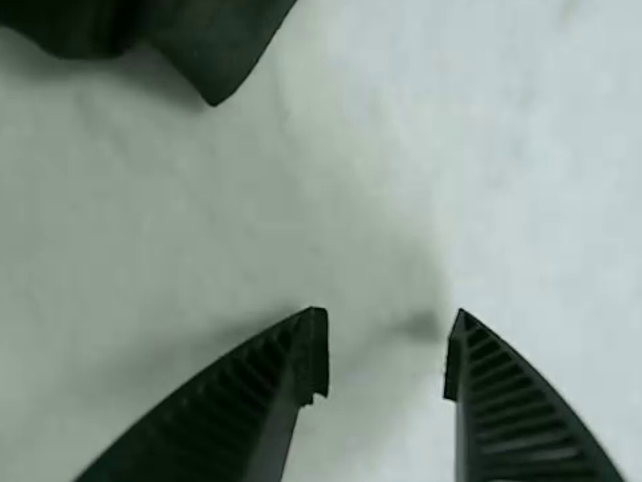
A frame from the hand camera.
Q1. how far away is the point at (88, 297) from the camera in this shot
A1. approximately 4.9 inches

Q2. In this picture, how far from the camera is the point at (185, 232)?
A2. approximately 4.9 inches

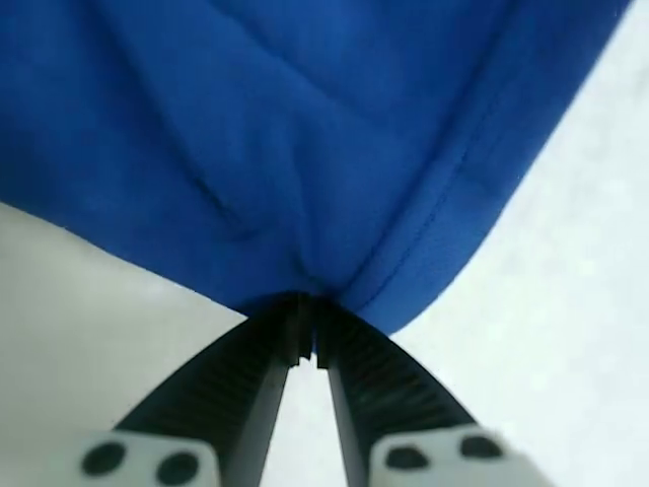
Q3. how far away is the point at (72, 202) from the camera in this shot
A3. approximately 5.0 inches

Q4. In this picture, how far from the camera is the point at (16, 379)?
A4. approximately 5.9 inches

